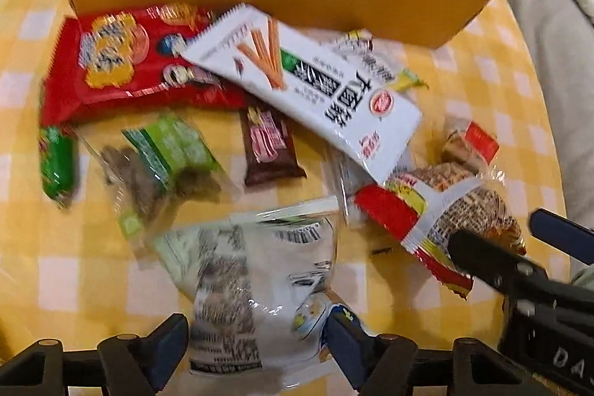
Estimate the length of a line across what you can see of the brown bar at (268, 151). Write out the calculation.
Real size ≈ 4.7 cm
Edge pixels: (258, 106), (275, 183)
Apparent size = √((275 − 258)² + (183 − 106)²) = 79 px
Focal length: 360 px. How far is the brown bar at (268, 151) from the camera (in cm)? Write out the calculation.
Distance from the camera = focal length × real size ÷ apparent size = 360 × 4.7 ÷ 79 = 21.4 cm
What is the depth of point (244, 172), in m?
0.21
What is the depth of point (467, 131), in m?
0.20
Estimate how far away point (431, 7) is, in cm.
20.0
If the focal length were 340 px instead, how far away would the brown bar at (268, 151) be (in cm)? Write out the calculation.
Distance from the camera = focal length × real size ÷ apparent size = 340 × 4.7 ÷ 79 = 20.2 cm
